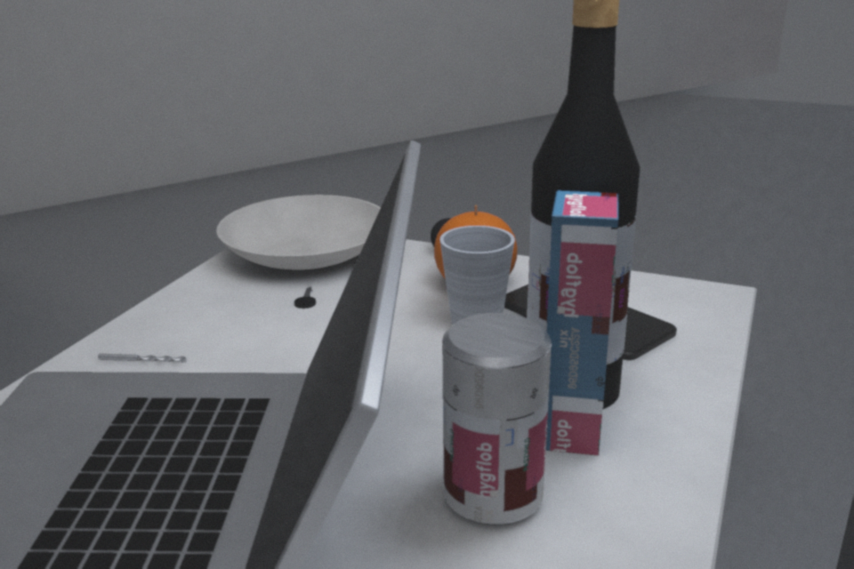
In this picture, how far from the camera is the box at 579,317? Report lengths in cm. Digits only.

57.5

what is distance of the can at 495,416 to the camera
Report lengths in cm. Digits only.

51.4

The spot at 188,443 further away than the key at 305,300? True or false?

False.

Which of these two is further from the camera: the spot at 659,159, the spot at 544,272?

spot at 659,159

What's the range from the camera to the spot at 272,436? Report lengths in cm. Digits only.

62.6

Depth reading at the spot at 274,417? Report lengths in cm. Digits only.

64.8

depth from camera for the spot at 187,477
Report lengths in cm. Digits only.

58.3

